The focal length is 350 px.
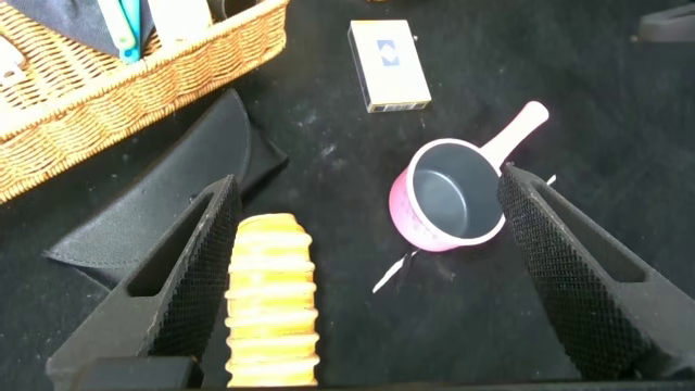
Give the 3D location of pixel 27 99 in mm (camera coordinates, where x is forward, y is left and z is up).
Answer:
(274, 247, 75)

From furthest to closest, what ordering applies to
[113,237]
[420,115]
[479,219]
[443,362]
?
[420,115] > [479,219] > [443,362] > [113,237]

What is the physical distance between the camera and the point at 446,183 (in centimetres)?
33.0

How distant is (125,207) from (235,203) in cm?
15.5

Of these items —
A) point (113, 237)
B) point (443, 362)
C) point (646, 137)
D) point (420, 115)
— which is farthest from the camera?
point (646, 137)

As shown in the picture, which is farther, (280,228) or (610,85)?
(610,85)

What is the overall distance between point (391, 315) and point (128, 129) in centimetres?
26.0

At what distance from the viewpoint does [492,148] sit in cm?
29.3

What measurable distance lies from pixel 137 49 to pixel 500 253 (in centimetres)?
35.5

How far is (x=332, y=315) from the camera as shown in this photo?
273mm

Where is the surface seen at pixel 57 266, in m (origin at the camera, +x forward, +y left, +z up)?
(0.250, 0.205, -0.052)

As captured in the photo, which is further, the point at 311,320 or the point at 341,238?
the point at 341,238

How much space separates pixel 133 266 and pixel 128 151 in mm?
106

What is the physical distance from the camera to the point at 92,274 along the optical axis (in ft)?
0.809

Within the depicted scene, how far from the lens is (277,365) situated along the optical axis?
0.220 m

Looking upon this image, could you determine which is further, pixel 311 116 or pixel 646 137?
pixel 646 137

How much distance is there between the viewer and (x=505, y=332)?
299mm

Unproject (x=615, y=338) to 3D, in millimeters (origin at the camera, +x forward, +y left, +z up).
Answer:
(69, -54, -29)

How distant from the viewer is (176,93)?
0.285 m

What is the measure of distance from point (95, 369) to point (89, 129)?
0.252 meters

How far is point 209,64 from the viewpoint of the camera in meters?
0.284

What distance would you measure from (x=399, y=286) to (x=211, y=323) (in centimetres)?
21.9

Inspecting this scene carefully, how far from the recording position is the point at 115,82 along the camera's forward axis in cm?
23.4
